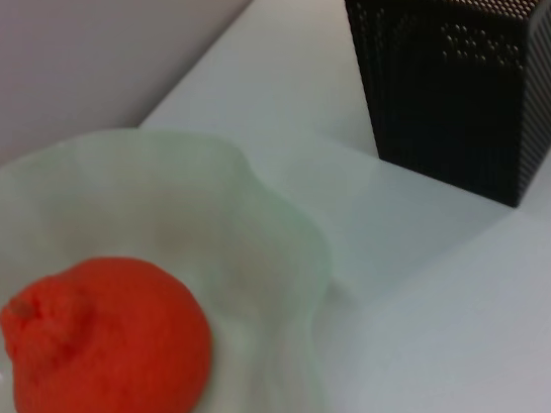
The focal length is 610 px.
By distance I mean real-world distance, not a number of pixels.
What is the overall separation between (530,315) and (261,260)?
0.114m

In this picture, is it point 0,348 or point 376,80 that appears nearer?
point 376,80

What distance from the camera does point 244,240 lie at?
278 mm

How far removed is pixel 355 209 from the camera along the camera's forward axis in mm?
308

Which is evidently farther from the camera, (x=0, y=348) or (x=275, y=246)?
(x=0, y=348)

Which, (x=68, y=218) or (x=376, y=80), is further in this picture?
(x=68, y=218)

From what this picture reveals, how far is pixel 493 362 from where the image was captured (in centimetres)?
25.2

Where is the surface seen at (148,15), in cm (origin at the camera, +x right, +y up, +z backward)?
(-7.3, 10.9, -35.0)

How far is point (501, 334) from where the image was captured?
10.14 inches

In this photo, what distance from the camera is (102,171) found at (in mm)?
300

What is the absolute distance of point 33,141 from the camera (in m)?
0.326

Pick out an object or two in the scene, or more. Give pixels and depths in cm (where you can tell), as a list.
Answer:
- pale fruit plate (251,216): 27.2 cm
- orange (104,349): 23.2 cm
- black mesh pen holder (468,65)

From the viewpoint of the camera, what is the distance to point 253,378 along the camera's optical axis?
268 millimetres

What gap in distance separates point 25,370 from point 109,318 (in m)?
0.034

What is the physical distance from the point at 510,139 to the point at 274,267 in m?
0.109

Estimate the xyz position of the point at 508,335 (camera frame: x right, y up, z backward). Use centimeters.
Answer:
(9.5, -5.3, -25.7)

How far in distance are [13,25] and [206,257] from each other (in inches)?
5.65

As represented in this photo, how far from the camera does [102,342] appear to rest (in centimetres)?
23.2
